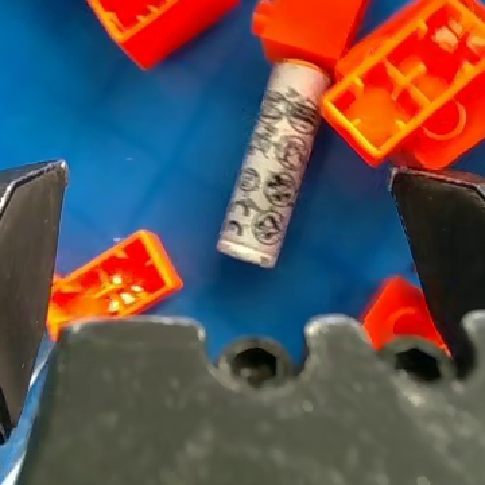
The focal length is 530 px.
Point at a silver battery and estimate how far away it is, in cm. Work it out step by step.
Position in the image: (284, 132)
Edge pixels: (244, 261), (305, 64)
Apparent size = sqrt((305 - 244)**2 + (261 - 64)**2) = 206 px
Real size ~ 4.8 cm
Depth = focal length * real size / apparent size = 530 * 4.8 / 206 = 12.3 cm
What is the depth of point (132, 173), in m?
0.142
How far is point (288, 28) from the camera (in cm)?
12.3
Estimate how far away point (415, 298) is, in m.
0.106
